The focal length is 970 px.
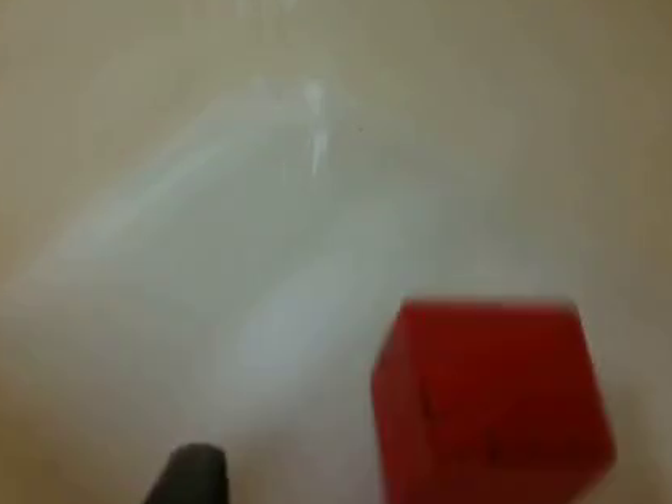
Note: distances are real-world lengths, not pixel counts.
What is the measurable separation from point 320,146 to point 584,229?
0.095 meters

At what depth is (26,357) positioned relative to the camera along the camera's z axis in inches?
11.53

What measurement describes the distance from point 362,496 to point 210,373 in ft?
0.192

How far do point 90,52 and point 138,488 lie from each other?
130 millimetres

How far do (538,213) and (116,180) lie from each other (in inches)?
5.69

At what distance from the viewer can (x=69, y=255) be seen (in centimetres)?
31.3

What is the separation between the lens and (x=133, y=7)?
29.8 cm

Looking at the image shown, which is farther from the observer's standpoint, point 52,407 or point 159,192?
point 159,192

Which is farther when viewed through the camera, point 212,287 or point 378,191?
point 378,191

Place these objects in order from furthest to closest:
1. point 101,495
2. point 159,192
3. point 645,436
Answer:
point 159,192 → point 645,436 → point 101,495

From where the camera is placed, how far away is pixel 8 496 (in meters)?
0.271

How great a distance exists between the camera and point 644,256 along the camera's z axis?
331 mm

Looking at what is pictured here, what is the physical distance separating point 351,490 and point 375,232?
0.090 meters

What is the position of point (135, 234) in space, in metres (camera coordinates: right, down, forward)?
(-0.067, -0.006, 0.320)

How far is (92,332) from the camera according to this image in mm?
300

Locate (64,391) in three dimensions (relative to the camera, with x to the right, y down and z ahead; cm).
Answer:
(-8.1, 4.2, 28.9)

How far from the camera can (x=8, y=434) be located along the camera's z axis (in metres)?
0.280

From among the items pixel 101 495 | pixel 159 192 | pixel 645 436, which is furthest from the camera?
pixel 159 192

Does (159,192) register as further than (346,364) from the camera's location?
Yes

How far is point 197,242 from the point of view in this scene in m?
0.320

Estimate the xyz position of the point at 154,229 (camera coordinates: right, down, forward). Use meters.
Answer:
(-0.060, -0.007, 0.322)

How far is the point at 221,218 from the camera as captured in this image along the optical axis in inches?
12.83

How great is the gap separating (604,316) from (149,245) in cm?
15.0
